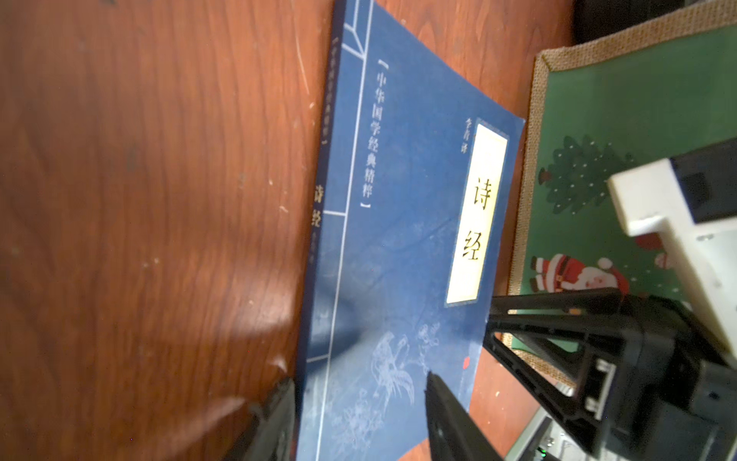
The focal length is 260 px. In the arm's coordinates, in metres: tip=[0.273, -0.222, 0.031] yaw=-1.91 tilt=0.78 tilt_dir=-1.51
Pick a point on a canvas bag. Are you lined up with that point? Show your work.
Canvas bag: at (637, 120)
Spot straight below the gripper: (346, 366)
Gap right in the picture ≈ 0.189 m
Gap up in the picture ≈ 0.104 m
Picture right, in the arm's axes = (cos(yaw), sin(yaw)) = (cos(-1.91), sin(-1.91)) = (-0.333, -0.943)
Picture up, in the arm's axes = (-sin(yaw), cos(yaw)) = (0.943, -0.333)
Move = gap right · picture right + gap up · picture up = 0.189 · (-0.333, -0.943) + 0.104 · (0.943, -0.333) = (0.035, -0.213) m
New position = tip + move = (0.273, -0.222) + (0.035, -0.213) = (0.308, -0.435) m
Distance to move = √(0.035² + (-0.213)²) = 0.216 m
Lined up (within 0.02 m)? 0.216 ≥ 0.02, so no
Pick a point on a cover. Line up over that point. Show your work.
Cover: at (399, 239)
Spot straight below the gripper: (346, 366)
Gap right in the picture ≈ 0.028 m
Gap up in the picture ≈ 0.045 m
Picture right, in the arm's axes = (cos(yaw), sin(yaw)) = (cos(-1.91), sin(-1.91)) = (-0.333, -0.943)
Picture up, in the arm's axes = (-sin(yaw), cos(yaw)) = (0.943, -0.333)
Move = gap right · picture right + gap up · picture up = 0.028 · (-0.333, -0.943) + 0.045 · (0.943, -0.333) = (0.033, -0.041) m
New position = tip + move = (0.273, -0.222) + (0.033, -0.041) = (0.306, -0.263) m
Distance to move = √(0.033² + (-0.041)²) = 0.053 m
Lined up before the move (within 0.02 m)? 0.053 ≥ 0.02, so no
